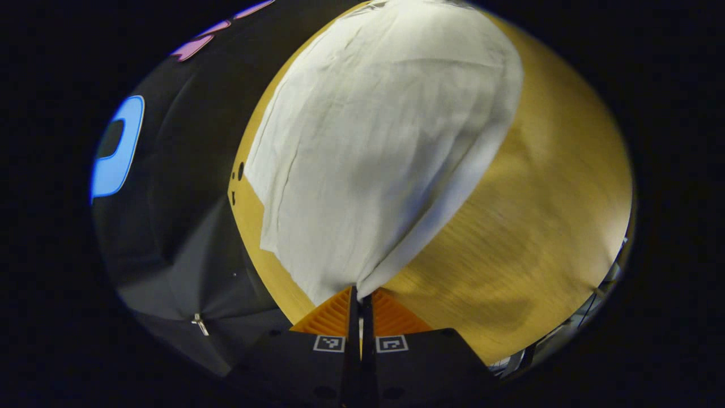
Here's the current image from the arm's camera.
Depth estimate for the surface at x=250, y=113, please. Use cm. 40.8 cm
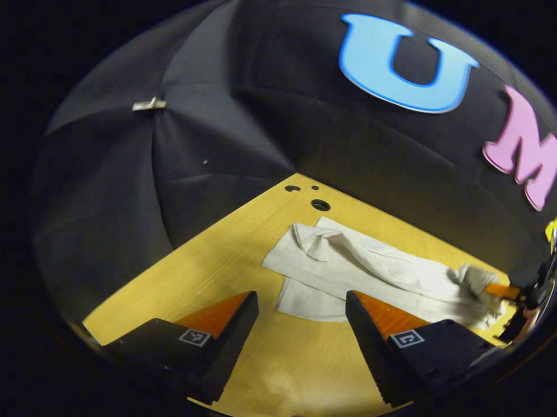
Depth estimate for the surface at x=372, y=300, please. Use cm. 11.0 cm
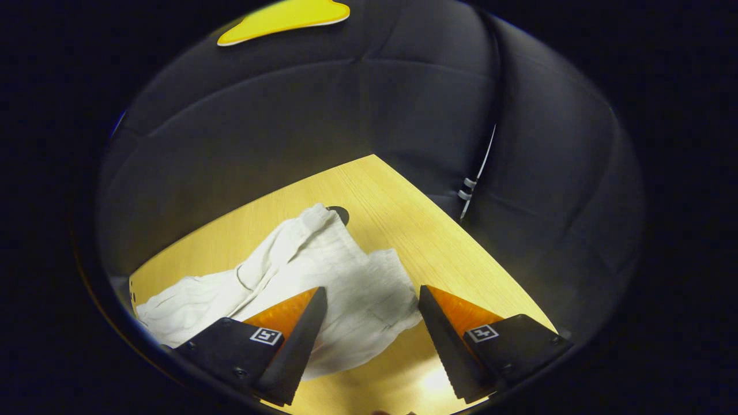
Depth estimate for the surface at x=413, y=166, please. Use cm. 40.0 cm
